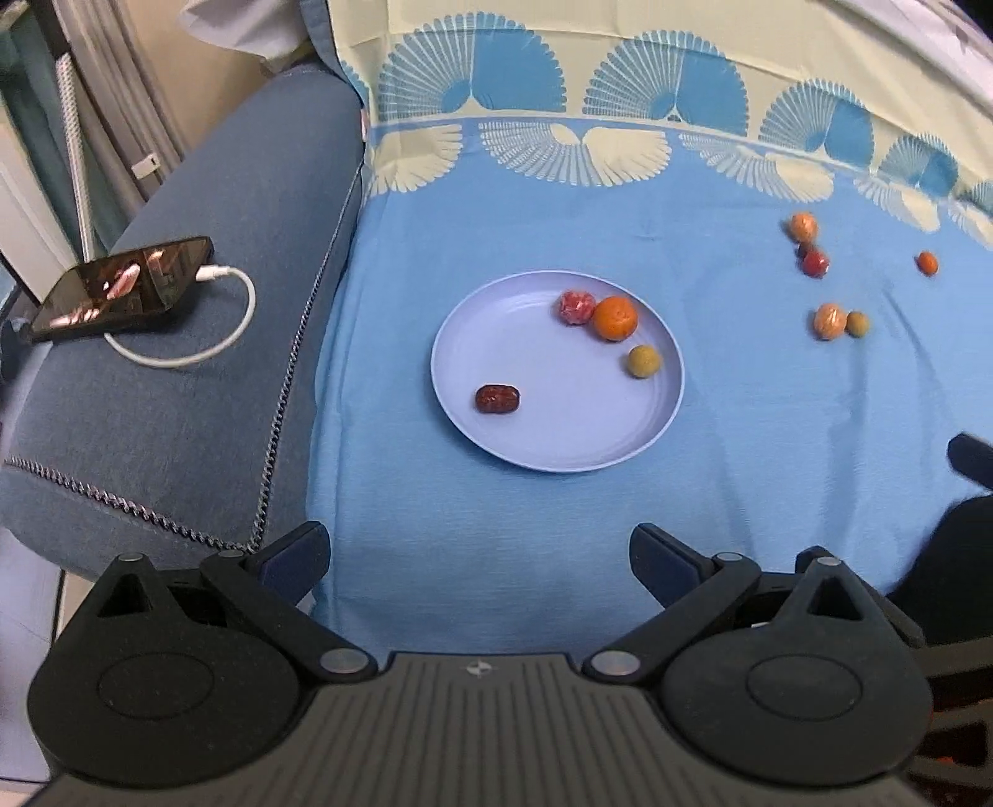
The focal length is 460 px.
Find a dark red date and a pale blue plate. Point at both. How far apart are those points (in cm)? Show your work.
Dark red date: at (494, 399), depth: about 34.2 cm
Pale blue plate: at (584, 416), depth: about 34.7 cm
Difference across the image: about 6.9 cm
Depth difference = 34.7 - 34.2 = 0.5 cm
Distance = sqrt(difference across the image^2 + depth difference^2) = sqrt(6.9^2 + 0.5^2) = 6.9 cm
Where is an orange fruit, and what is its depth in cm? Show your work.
Pixel: (615, 318)
Edges: (604, 298), (624, 339)
Apparent span = sqrt((624 - 604)^2 + (339 - 298)^2) = 46 px
Physical span: about 3.8 cm
Distance from the camera = focal length * physical span / apparent span = 460 * 3.8 / 46 = 38.0 cm
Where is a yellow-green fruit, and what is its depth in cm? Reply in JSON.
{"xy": [643, 360], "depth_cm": 35.0}
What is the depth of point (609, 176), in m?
0.523
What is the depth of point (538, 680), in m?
0.057
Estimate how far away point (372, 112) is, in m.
0.531
